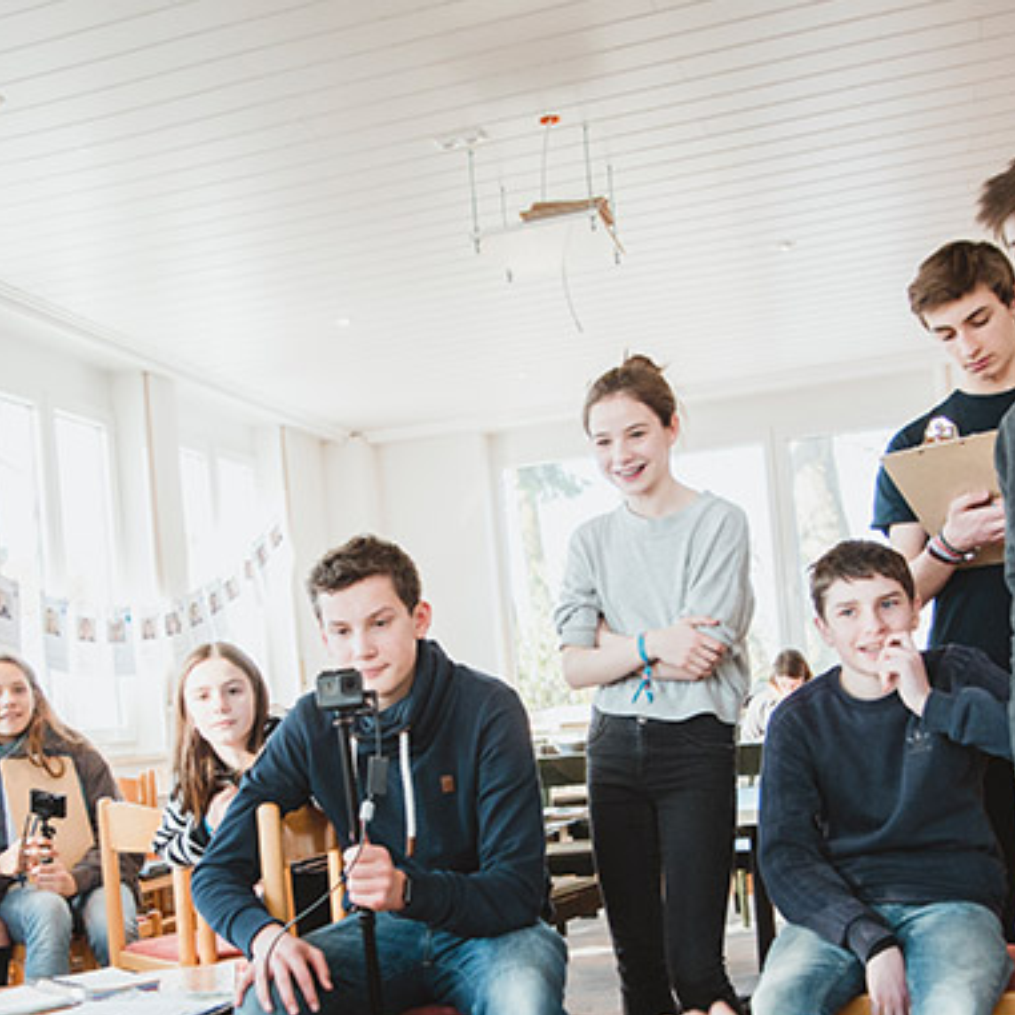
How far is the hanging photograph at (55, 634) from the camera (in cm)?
582.8
